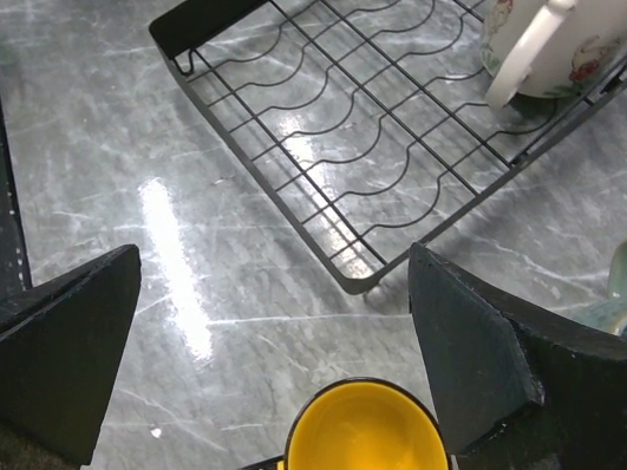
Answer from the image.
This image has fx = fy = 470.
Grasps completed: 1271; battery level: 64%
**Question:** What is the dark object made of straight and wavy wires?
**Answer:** A wire dish rack

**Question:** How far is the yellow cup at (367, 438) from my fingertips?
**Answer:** 22.8 centimeters

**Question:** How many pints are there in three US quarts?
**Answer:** There are six pints in three US quarts.

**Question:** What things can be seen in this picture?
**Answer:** There is a dark wire rack, a floral mug, a yellow cup, a pale green object at the right edge and two dark gripper fingers, over a grey marbled surface.

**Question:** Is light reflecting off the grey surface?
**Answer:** Yes, there are bright reflections on the grey surface.

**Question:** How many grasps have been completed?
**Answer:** 1271 grasps have been completed.

